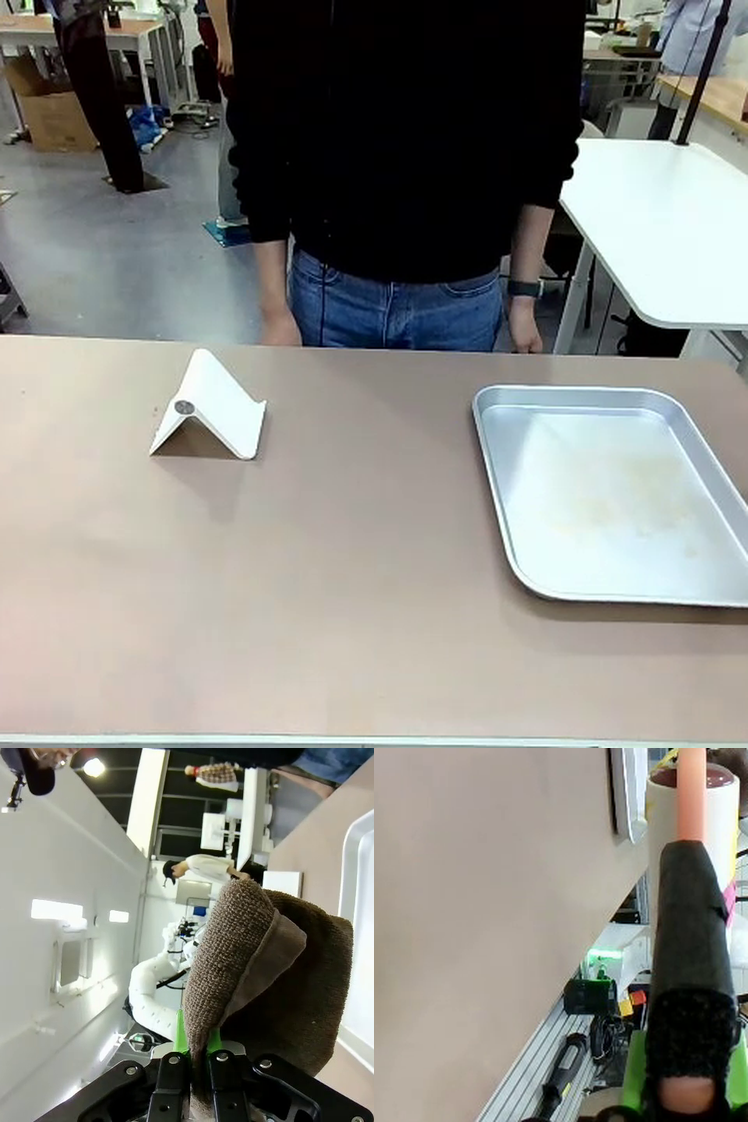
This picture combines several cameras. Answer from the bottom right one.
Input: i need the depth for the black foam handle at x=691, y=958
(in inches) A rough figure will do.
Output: About 4 in.
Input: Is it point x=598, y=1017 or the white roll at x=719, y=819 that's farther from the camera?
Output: Point x=598, y=1017, I'd say.
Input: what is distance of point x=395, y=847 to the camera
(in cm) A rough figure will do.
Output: 31 cm from the camera.
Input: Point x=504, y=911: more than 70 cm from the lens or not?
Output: No
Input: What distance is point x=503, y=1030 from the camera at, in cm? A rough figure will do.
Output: Somewhere near 46 cm.
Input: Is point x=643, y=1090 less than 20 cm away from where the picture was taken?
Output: Yes
